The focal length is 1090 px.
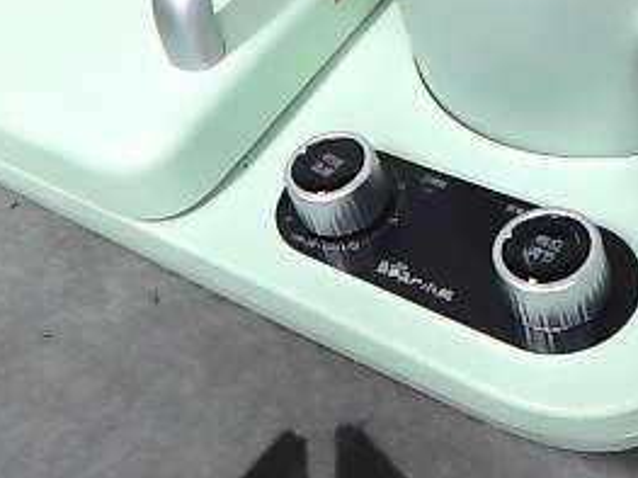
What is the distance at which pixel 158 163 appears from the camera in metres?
0.390

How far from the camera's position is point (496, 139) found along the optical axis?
1.265ft

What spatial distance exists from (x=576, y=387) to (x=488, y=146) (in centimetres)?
10.3

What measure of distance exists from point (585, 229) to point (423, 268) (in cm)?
5.6

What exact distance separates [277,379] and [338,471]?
297 mm

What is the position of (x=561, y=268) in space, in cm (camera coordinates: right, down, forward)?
(7.1, 0.9, 32.2)

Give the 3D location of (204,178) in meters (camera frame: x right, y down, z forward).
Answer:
(-0.042, -0.022, 0.402)

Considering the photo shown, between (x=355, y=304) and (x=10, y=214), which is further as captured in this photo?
(x=10, y=214)

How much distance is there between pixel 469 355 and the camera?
0.333 meters

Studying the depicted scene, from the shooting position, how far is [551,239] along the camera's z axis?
0.329 metres

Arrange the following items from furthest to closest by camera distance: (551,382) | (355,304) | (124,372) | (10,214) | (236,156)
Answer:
(10,214) > (124,372) > (236,156) > (355,304) > (551,382)

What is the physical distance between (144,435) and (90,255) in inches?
4.04

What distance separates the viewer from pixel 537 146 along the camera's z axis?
1.228 ft

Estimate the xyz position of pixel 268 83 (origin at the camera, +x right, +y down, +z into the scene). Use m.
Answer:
(-0.019, -0.059, 0.413)

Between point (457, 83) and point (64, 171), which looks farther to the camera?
point (64, 171)

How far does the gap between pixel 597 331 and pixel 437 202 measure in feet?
0.247

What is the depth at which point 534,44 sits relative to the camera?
336 millimetres

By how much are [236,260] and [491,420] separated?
0.105 m

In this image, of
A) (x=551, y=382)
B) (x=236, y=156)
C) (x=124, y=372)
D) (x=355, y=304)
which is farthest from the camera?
(x=124, y=372)

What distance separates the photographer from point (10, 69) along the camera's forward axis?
0.439 meters

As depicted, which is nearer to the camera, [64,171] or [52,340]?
[64,171]

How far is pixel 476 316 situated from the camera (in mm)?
339

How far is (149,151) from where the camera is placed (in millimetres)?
390
